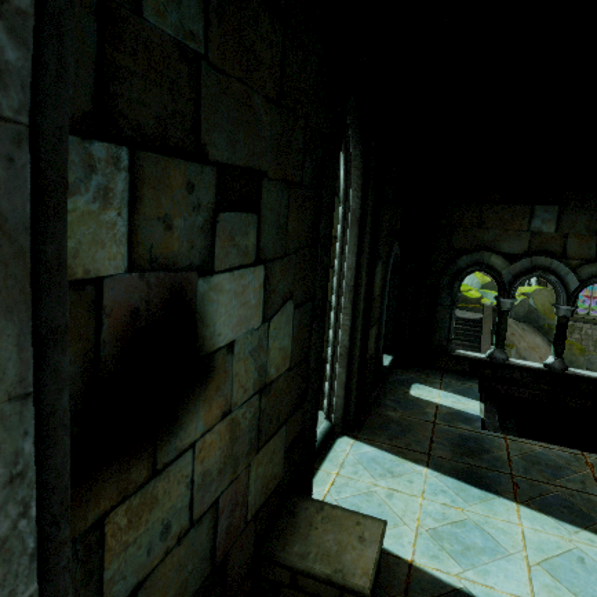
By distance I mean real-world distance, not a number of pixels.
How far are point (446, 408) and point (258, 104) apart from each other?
235 inches

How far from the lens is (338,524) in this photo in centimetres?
363

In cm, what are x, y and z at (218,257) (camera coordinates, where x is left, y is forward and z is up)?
(40, 224, 22)

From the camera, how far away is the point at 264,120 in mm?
2490

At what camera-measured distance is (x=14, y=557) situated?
2.04 ft

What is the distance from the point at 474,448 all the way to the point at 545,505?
44.5 inches

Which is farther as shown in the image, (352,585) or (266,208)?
(352,585)

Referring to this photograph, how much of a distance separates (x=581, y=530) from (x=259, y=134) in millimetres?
4822

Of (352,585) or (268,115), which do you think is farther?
(352,585)

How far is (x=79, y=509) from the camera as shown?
1.60m

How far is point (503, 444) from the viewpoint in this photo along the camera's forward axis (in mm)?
6027

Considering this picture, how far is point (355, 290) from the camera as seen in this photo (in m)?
5.68

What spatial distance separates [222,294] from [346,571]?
7.56ft

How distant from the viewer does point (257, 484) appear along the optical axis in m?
3.15

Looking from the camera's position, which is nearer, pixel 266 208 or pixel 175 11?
pixel 175 11

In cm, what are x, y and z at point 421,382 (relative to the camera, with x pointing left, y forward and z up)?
(-222, 804, -149)

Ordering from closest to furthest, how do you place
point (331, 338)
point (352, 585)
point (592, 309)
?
1. point (352, 585)
2. point (331, 338)
3. point (592, 309)

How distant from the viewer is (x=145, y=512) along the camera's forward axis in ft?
6.47

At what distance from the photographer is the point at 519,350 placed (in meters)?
26.6

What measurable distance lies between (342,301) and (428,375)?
3566 mm

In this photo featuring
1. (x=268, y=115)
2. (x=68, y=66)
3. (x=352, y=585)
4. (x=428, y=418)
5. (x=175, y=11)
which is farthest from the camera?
(x=428, y=418)

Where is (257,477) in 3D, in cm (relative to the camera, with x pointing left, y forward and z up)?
(28, 313, -123)

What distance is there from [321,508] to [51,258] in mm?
3619
